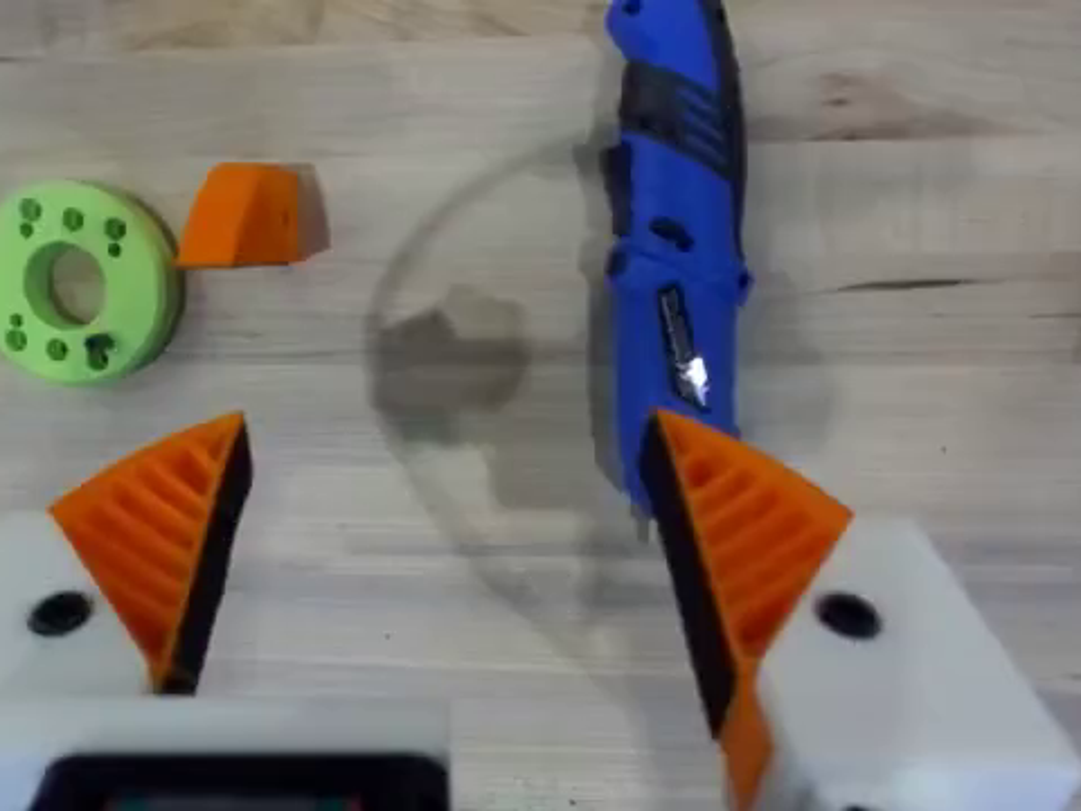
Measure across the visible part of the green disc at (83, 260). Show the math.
True size ≈ 8.7 cm
Opposite edges: (38, 375), (110, 195)
Size in pixels = √((110 - 38)² + (375 - 195)²) = 194 px
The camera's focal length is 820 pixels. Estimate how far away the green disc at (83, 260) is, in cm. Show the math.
Distance = focal length · true size / size in pixels = 820 · 8.7 / 194 = 36.8 cm
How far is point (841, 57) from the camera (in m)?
0.33
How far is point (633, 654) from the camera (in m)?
0.38
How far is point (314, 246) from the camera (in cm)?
36.4
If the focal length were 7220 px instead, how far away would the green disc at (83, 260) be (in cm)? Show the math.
Distance = focal length · true size / size in pixels = 7220 · 8.7 / 194 = 323.8 cm
